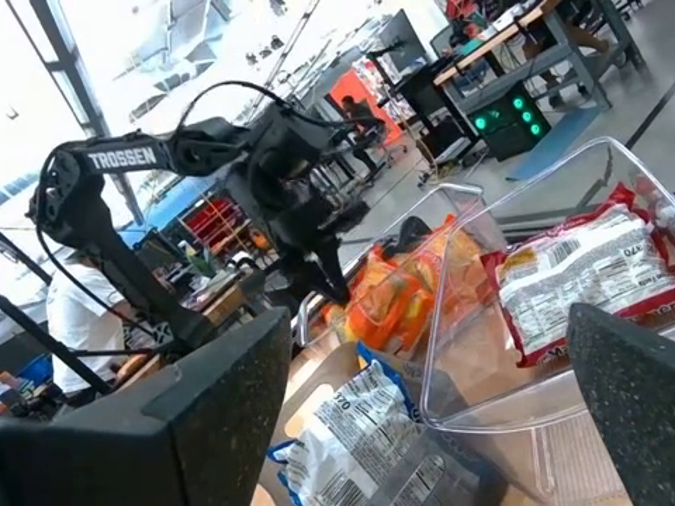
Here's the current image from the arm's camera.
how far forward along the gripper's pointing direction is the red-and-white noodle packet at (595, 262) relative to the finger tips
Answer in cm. 20.0
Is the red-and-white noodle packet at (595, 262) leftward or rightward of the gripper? right
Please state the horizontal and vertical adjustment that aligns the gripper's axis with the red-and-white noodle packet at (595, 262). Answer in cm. 13.5 to the right; 6.3 down
